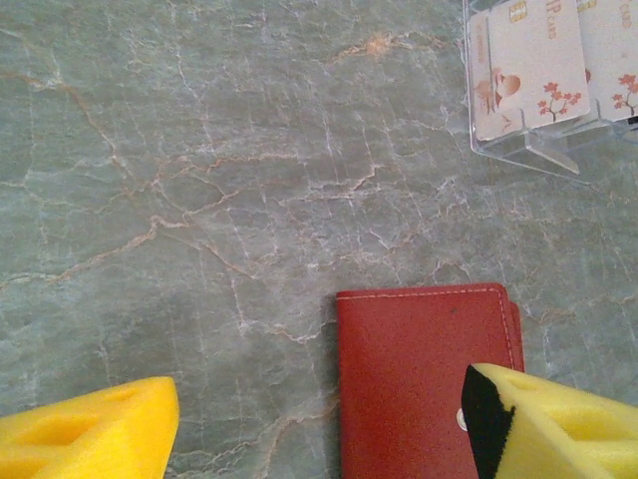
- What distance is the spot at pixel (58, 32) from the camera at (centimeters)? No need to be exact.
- Around 15 cm.
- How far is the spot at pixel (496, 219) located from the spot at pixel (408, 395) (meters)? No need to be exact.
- About 0.12 m, straight-line.
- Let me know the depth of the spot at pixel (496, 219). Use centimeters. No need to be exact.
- It's roughly 22 cm from the lens.
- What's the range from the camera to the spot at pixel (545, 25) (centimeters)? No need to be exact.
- Roughly 21 cm.
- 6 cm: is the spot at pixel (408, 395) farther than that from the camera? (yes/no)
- yes
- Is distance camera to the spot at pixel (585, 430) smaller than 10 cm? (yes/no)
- yes
